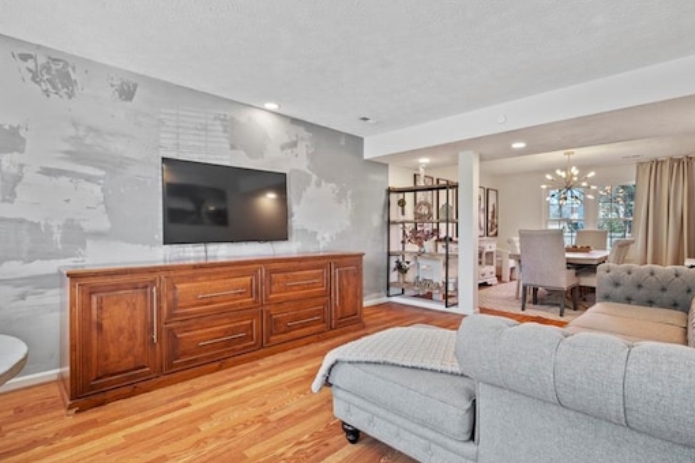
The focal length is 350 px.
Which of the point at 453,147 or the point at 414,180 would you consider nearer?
the point at 453,147

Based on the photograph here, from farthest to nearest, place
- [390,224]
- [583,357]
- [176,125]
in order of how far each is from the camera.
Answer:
1. [390,224]
2. [176,125]
3. [583,357]

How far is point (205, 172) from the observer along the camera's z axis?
127 inches

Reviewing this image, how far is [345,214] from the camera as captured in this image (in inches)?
185

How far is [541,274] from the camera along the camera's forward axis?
4460mm

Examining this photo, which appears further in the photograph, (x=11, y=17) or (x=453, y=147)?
(x=453, y=147)

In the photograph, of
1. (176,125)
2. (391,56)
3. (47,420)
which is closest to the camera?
(47,420)

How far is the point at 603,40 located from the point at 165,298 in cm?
348

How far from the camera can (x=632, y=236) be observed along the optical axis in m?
6.32

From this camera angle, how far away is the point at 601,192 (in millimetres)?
7211

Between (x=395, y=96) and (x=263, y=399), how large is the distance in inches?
112

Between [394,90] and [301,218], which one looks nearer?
[394,90]

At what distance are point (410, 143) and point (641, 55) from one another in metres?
2.31

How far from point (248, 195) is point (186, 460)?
2.37 metres

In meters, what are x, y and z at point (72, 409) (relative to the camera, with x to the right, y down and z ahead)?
(-1.66, 1.07, 2.11)

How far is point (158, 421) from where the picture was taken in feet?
6.73

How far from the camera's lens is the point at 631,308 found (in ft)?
9.19

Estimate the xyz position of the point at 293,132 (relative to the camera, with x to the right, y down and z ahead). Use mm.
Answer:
(-627, -1151, 4041)

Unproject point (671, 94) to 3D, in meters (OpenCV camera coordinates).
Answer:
(2.41, -1.02, 2.61)

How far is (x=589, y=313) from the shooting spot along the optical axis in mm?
2743

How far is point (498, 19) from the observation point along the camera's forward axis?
2.13 metres

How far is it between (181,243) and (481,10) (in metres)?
2.85

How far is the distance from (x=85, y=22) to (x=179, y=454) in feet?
8.42
